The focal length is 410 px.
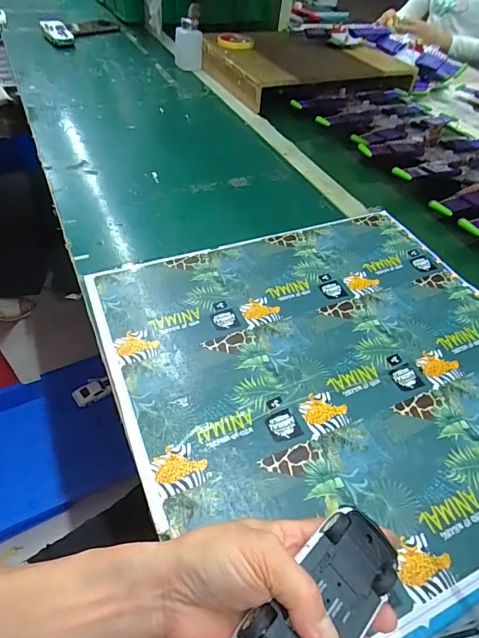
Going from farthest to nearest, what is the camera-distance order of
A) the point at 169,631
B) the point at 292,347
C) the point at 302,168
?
the point at 302,168, the point at 292,347, the point at 169,631

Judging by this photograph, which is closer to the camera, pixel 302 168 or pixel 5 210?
pixel 302 168

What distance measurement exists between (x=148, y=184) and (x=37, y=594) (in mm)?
563

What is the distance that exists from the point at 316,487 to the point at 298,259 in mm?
297

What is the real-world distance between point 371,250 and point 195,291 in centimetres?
25.2

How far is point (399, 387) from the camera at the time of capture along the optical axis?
0.420 m

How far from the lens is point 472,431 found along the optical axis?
39.1cm

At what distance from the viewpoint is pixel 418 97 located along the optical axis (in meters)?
0.933

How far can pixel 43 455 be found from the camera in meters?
1.135

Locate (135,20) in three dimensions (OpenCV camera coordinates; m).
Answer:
(-0.300, -0.864, 1.191)

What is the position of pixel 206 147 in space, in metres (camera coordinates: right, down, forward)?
(-0.061, -0.318, 0.763)

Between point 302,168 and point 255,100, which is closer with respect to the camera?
point 302,168

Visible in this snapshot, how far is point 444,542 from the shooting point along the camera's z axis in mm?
324

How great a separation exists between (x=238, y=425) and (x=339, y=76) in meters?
0.797

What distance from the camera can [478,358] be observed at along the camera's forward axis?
17.70 inches

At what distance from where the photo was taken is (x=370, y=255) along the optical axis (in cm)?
56.0

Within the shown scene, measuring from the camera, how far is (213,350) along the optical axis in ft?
1.434

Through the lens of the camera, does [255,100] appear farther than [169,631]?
Yes

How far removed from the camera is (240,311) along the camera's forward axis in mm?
473

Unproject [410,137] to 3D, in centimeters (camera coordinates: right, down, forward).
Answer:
(31.3, -33.1, 75.1)

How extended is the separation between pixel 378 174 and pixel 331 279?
31.3 centimetres

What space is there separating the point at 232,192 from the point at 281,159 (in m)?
0.138

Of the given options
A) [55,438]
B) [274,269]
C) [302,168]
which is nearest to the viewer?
[274,269]
